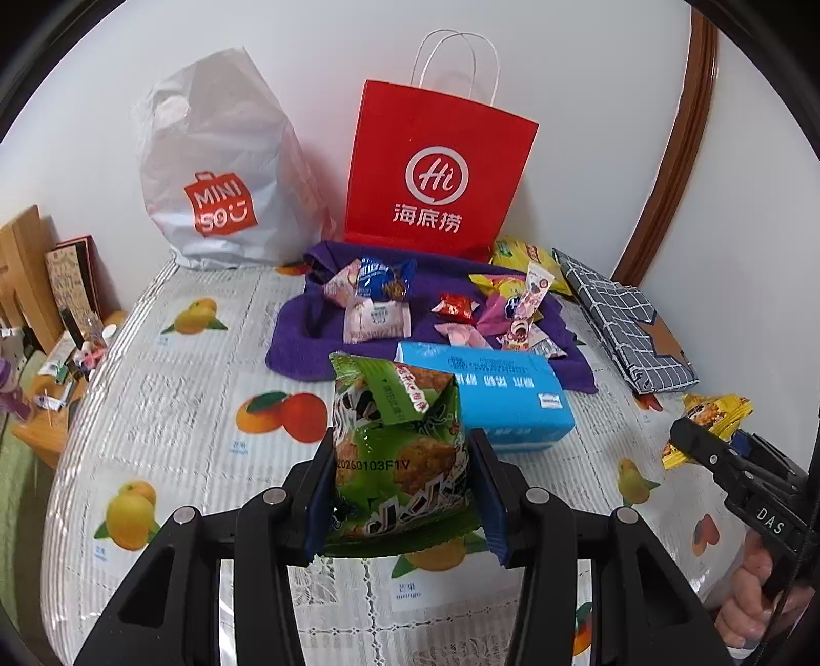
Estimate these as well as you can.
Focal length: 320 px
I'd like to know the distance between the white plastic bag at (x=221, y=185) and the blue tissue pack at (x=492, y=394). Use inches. about 15.0 inches
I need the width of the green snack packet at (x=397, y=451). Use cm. about 4.0 centimetres
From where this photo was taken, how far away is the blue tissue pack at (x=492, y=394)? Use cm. about 24.7 centimetres
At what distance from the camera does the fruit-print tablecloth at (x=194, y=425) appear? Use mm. about 229 millimetres
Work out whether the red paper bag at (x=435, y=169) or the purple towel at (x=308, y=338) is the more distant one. the red paper bag
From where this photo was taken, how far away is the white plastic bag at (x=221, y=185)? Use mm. about 294 millimetres
